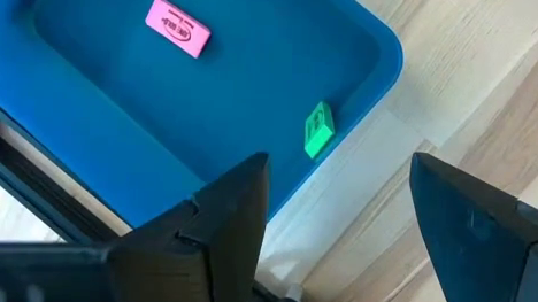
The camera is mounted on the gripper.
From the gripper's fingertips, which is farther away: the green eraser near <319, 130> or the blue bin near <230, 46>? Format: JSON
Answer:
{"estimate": "blue bin"}
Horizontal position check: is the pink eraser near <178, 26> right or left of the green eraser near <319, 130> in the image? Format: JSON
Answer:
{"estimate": "left"}
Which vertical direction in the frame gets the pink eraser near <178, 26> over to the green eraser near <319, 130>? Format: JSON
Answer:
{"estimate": "down"}
